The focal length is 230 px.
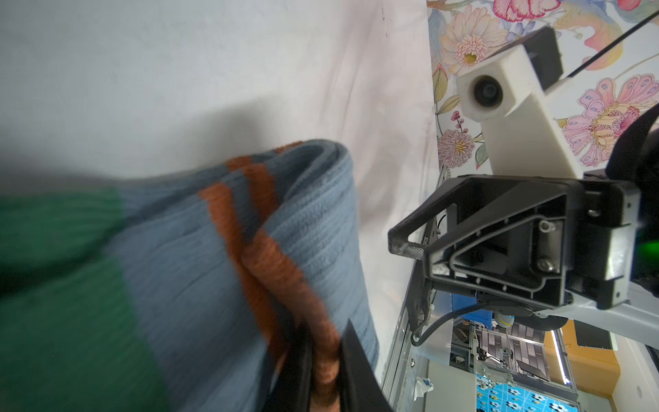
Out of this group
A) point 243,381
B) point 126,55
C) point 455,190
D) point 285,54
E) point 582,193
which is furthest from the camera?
point 455,190

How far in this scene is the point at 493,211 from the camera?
0.431 feet

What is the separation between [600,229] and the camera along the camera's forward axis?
124mm

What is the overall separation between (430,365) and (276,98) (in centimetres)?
48.4

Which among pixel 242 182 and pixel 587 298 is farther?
pixel 587 298

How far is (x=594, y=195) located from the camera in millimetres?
125

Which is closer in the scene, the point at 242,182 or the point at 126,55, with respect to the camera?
the point at 126,55

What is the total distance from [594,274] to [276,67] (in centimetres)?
19.5

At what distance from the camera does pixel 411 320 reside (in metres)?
0.30

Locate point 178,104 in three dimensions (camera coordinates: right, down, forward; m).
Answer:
(-0.042, -0.026, 0.066)

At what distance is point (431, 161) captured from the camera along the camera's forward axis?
44.1 cm

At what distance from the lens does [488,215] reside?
13.0 cm

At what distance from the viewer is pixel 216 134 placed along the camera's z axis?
7.7 cm

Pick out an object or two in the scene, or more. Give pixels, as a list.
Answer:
- socks (199, 271)

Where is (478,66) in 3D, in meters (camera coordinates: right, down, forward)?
(0.095, -0.078, 0.144)

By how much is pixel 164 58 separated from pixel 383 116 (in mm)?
188

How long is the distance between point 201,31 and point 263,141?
3.7 centimetres

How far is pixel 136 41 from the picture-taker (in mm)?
58
